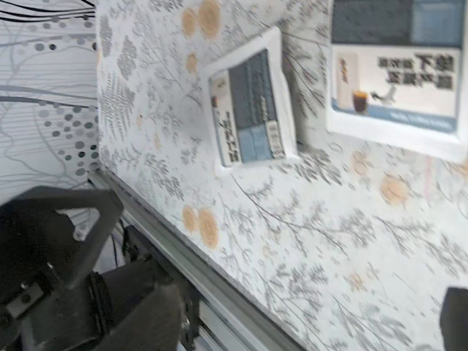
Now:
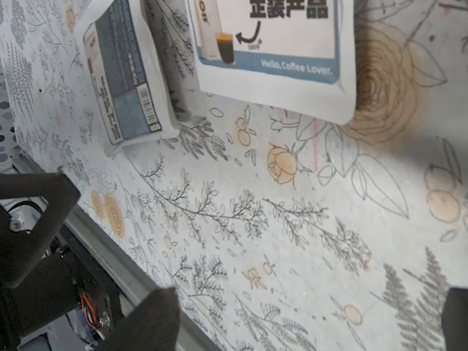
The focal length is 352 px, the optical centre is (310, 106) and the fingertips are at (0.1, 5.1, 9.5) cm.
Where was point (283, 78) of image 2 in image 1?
[408, 127]
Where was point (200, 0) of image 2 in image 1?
[342, 66]
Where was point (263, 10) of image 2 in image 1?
[398, 79]
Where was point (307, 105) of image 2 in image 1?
[428, 147]
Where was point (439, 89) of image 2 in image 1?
out of view
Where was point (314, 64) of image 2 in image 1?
[437, 119]
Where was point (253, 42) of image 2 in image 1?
[386, 100]
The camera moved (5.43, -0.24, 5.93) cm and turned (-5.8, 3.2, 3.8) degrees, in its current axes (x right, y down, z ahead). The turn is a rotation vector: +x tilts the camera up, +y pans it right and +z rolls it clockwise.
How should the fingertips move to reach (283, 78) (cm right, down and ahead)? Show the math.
Same point in image 1: (408, 127)
Lens distortion: small
Without the rotation = (408, 127) rotated by (5.8, -3.2, -3.8) degrees = (387, 86)
Parallax in x = 387 - 283 = 104 px
Pixels from centre = 387 - 310 = 77 px
Depth = (focal length * move right - pixels from centre * move ahead) / parallax = (352 * 5.43 - 77 * 5.93) / 104 = (1911.36 - 456.61) / 104 = 1454.75 / 104 = 14.0 cm
Right of the camera = (x - centre x) * depth / focal length = (283 - 310) * 14.0 / 352 = -1.1 cm
Down from the camera = (y - centre y) * depth / focal length = (78 - 106) * 14.0 / 352 = -1.1 cm
From the fingertips = (right, down, depth) - fingertips = (-1.1, -1.1, 14.0) - (0.1, 5.1, 9.5) = (-1.2, -6.2, 4.5) cm
Between the fingers? no
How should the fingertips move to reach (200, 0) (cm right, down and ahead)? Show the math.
Same point in image 1: (342, 66)
Lens distortion: small
Without the rotation = (342, 66) rotated by (5.8, -3.2, -3.8) degrees = (319, 28)
Parallax in x = 319 - 200 = 119 px
Pixels from centre = 319 - 310 = 9 px
Depth = (focal length * move right - pixels from centre * move ahead) / parallax = (352 * 5.43 - 9 * 5.93) / 119 = (1911.36 - 53.37) / 119 = 1857.99 / 119 = 15.6 cm
Right of the camera ~ -4.9 cm
Down from the camera ~ -4.4 cm
From the fingertips = (right, down, depth) - fingertips = (-4.9, -4.4, 15.6) - (0.1, 5.1, 9.5) = (-5.0, -9.5, 6.1) cm
Between the fingers? no
